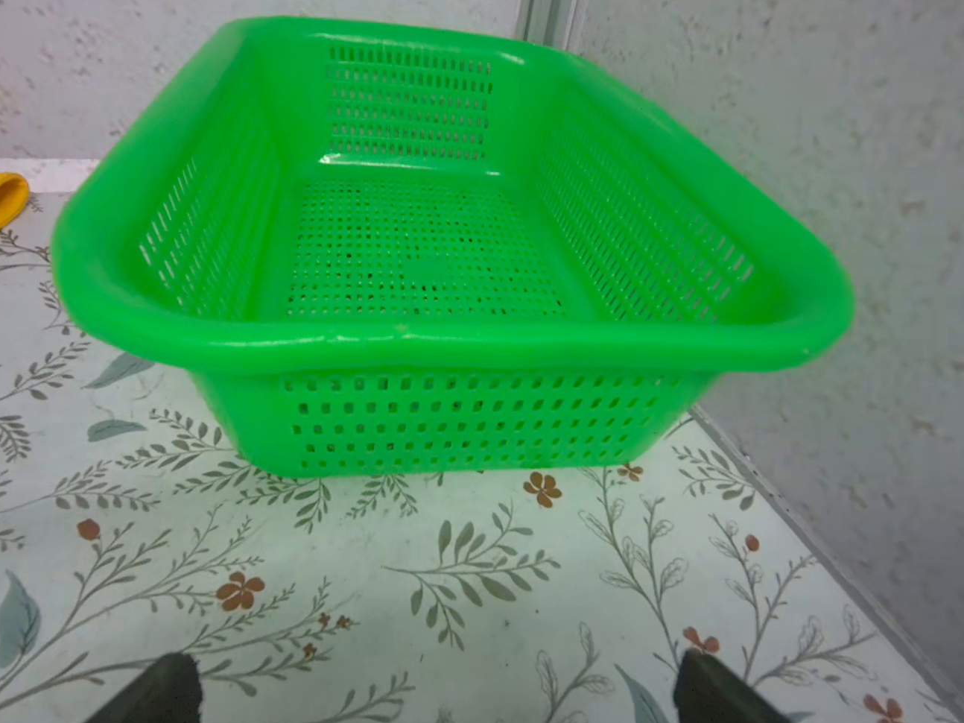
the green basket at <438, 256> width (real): 0.28 metres
